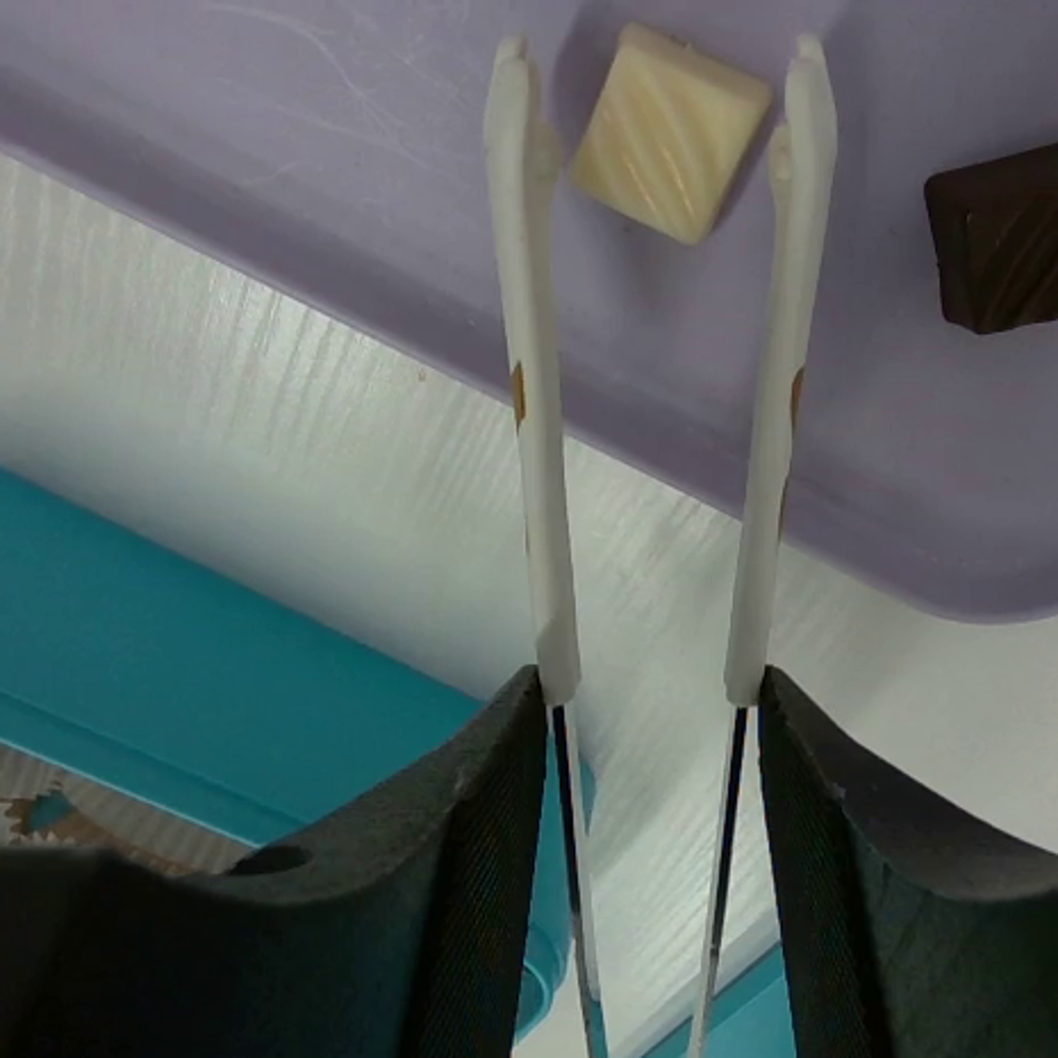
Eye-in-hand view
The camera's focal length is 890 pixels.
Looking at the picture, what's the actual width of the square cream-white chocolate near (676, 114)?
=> Approximately 24mm.
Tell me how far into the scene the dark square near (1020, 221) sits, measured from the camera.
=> I'd say 140mm.
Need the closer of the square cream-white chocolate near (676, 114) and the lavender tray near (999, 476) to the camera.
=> The square cream-white chocolate is closest.
